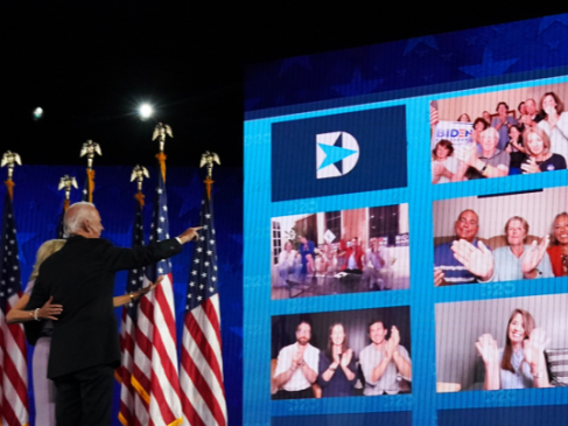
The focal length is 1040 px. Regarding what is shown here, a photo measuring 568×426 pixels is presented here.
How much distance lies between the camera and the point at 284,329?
7294 millimetres

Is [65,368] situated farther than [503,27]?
No

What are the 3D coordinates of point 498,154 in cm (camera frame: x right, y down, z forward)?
(142, -39, 683)

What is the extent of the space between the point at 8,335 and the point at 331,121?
2857mm

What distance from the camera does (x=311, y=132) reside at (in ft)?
24.6

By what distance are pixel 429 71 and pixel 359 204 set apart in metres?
1.04

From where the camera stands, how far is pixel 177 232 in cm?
915

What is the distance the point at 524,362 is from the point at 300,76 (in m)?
2.65

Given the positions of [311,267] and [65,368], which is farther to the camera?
[311,267]

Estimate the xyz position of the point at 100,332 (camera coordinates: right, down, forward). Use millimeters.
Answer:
(-736, 481, 4253)

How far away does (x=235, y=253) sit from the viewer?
8967 millimetres

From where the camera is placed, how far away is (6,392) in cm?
773

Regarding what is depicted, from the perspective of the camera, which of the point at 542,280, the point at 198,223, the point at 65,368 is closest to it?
the point at 65,368

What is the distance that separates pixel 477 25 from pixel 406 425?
9.11 feet

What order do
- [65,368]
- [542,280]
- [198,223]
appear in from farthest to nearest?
[198,223], [542,280], [65,368]

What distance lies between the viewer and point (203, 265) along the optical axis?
763 cm

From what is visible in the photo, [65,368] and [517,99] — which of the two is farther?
[517,99]

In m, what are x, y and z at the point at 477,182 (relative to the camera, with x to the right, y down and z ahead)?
(1.29, -0.20, 6.86)

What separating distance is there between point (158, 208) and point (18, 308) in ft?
10.2

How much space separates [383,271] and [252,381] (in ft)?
4.07

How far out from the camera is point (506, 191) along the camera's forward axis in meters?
6.76

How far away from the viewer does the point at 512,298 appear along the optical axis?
6.64 metres

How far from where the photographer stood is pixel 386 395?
22.6 ft
